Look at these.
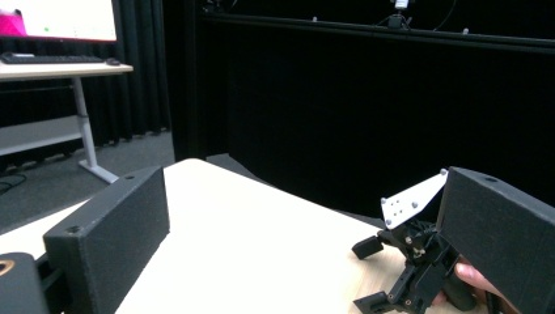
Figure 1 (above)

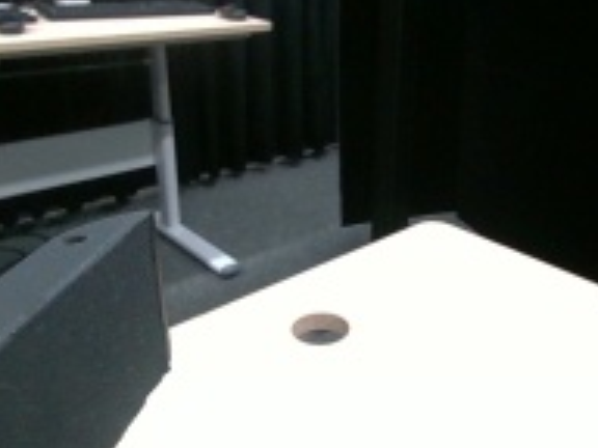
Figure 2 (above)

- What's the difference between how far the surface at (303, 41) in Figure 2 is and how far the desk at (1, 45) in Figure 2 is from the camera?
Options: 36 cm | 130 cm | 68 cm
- 130 cm
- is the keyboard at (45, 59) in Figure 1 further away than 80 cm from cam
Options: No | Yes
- Yes
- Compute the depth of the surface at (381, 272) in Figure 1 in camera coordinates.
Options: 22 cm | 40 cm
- 40 cm
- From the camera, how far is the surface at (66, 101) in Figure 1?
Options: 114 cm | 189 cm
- 189 cm
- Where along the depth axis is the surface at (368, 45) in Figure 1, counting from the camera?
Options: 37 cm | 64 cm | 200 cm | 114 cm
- 114 cm
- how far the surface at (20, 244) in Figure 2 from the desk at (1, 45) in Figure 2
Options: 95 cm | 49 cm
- 95 cm
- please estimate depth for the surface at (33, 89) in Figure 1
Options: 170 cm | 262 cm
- 170 cm
